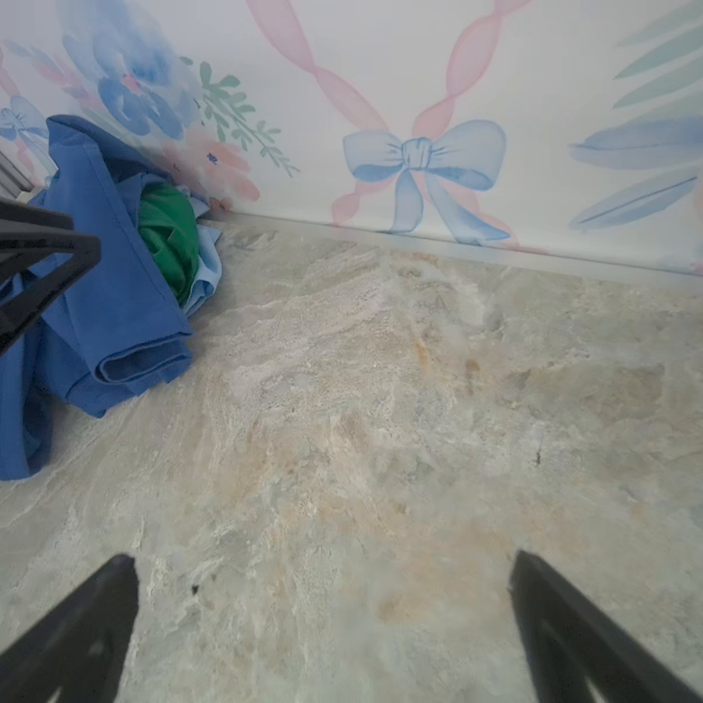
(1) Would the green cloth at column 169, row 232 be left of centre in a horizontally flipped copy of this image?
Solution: no
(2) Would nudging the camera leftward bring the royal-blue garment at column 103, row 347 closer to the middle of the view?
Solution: yes
